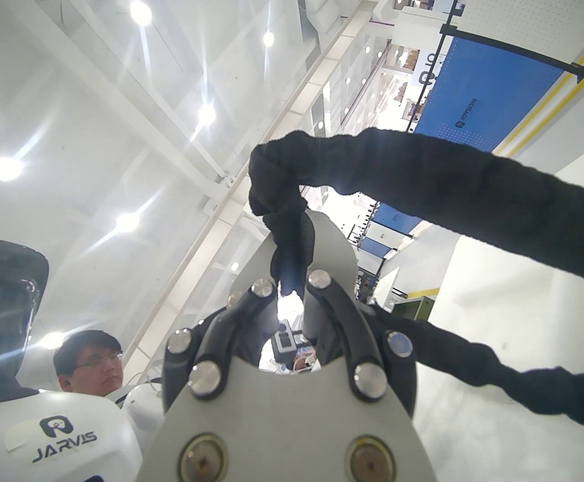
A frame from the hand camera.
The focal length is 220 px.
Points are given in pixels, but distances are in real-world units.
(1) Compute the norm of the vector from point [482, 72] to point [498, 116].
Solution: approx. 0.49 metres
(2) How far off is point [458, 256] from point [482, 322]?
Solution: approx. 0.29 metres
(3) point [458, 256] vs point [482, 72], which is further away
Solution: point [482, 72]
(4) Tell me the distance between the camera and point [482, 322].
Solution: approx. 0.37 metres
(5) Depth comparison between point [498, 116] and point [186, 285]: which is farther?
Solution: point [186, 285]
